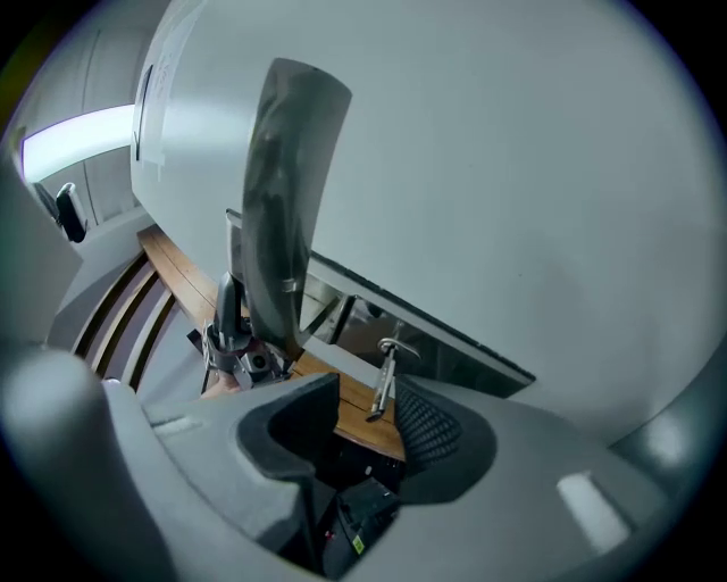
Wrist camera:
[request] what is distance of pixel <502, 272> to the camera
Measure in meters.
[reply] 0.086 m
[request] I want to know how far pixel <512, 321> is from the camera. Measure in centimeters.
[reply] 9.5 cm
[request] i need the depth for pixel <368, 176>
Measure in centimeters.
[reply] 8.8 cm
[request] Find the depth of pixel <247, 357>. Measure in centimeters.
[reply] 17.8 cm
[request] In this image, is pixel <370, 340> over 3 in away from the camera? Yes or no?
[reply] yes
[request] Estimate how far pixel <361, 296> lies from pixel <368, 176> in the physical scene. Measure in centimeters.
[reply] 7.5 cm
